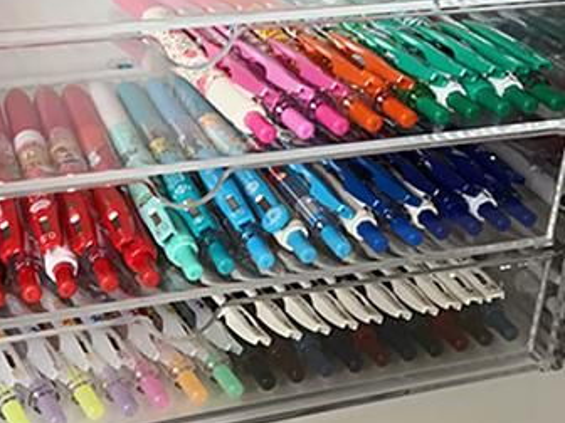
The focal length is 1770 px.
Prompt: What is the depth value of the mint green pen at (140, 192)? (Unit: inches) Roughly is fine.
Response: 30 in

